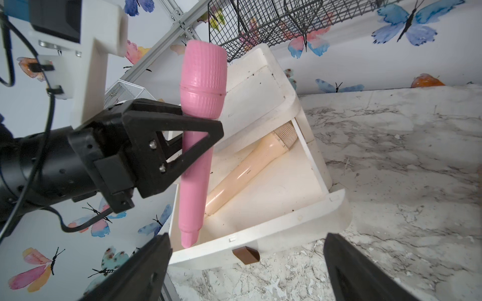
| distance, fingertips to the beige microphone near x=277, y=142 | 0.20 meters. |
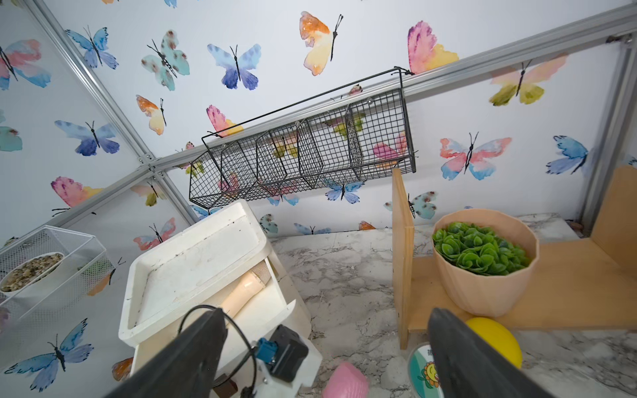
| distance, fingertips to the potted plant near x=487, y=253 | 0.33 meters. |
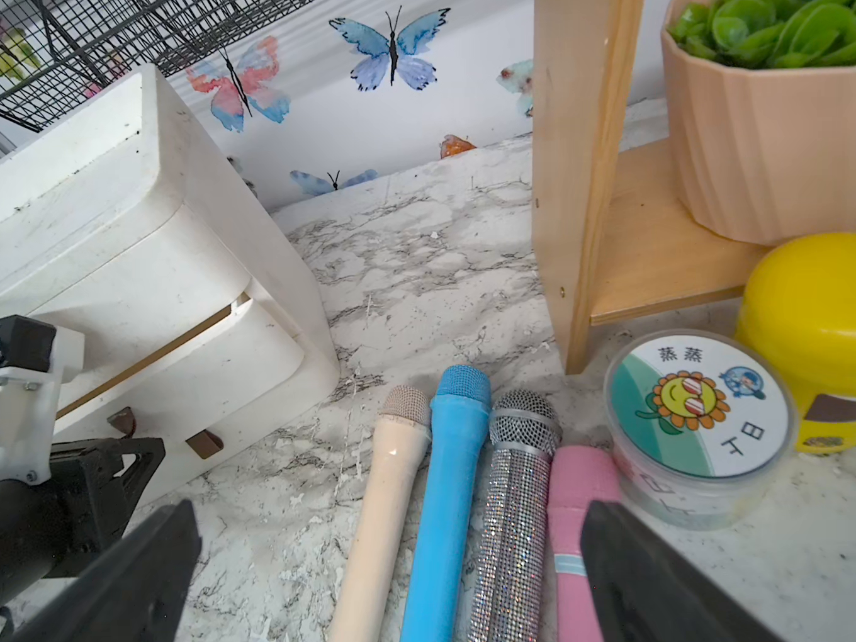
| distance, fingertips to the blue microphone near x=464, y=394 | 0.24 meters. |
